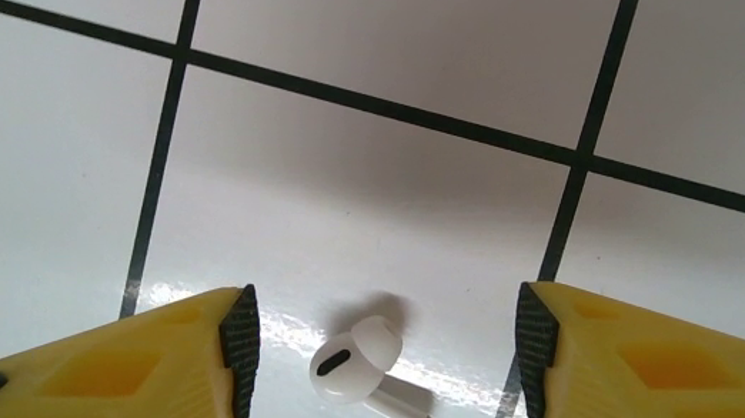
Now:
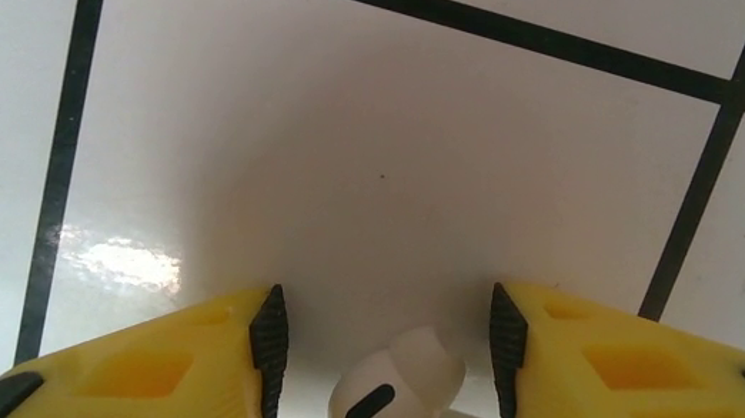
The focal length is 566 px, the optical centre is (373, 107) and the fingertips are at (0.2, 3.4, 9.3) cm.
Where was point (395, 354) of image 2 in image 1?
[357, 331]
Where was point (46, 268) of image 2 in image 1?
[133, 294]
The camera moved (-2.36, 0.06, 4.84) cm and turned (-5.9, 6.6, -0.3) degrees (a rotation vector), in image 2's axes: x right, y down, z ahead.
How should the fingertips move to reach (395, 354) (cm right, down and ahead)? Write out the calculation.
In image 1: (357, 331)
Lens distortion: small
Corrected for the turn = (357, 331) rotated by (5.9, -6.6, 0.3) degrees = (292, 268)
Disparity in x = 292 - 395 = -103 px
Pixels from centre = 292 - 373 = -81 px
Depth = (focal length * move right - pixels from centre * move ahead) / disparity = (566 * (-2.36) - (-81) * 4.84) / (-103) = (-1335.76 - (-392.04)) / (-103) = -943.72 / (-103) = 9.2 cm
Right of the camera = (x - centre x) * depth / focal length = (395 - 373) * 9.2 / 566 = 0.4 cm
Down from the camera = (y - centre y) * depth / focal length = (354 - 107) * 9.2 / 566 = 4.0 cm
Offset = (right, down, depth) - fingertips = (0.4, 4.0, 9.2) - (0.2, 3.4, 9.3) = (0.2, 0.6, -0.1) cm
Between the fingers? yes
